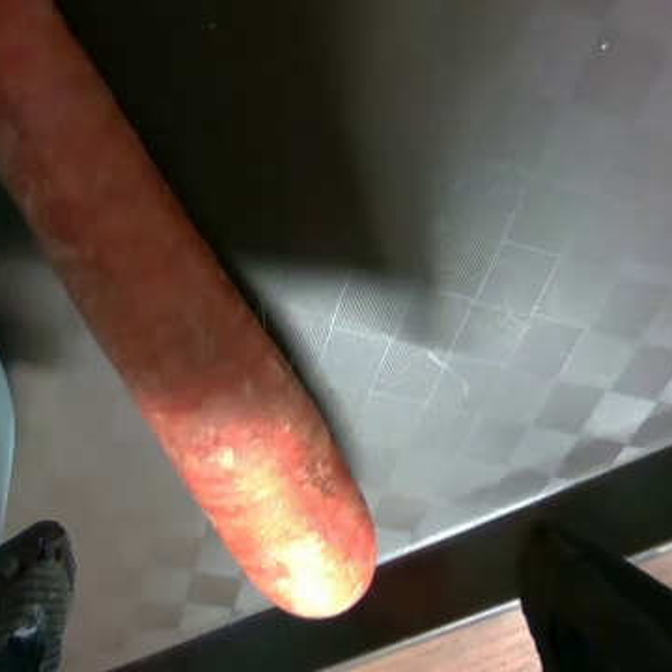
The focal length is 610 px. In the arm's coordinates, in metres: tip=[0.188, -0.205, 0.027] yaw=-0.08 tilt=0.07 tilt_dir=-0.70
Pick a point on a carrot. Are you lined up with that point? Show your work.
Carrot: at (226, 407)
Spot straight below the gripper: (286, 510)
Offset right in the picture ≈ -0.009 m
Offset up in the picture ≈ 0.020 m
Picture right, in the arm's axes = (cos(yaw), sin(yaw)) = (cos(-0.08), sin(-0.08)) = (0.997, -0.080)
Picture up, in the arm's axes = (-sin(yaw), cos(yaw)) = (0.080, 0.997)
Move = offset right × picture right + offset up × picture up = -0.009 × (0.997, -0.080) + 0.020 × (0.080, 0.997) = (-0.007, 0.021) m
Goal = tip + move = (0.188, -0.205) + (-0.007, 0.021) = (0.181, -0.184) m
Length of the move = √((-0.007)² + 0.021²) = 0.022 m
Lined up (within 0.02 m)? 0.022 ≥ 0.02, so no
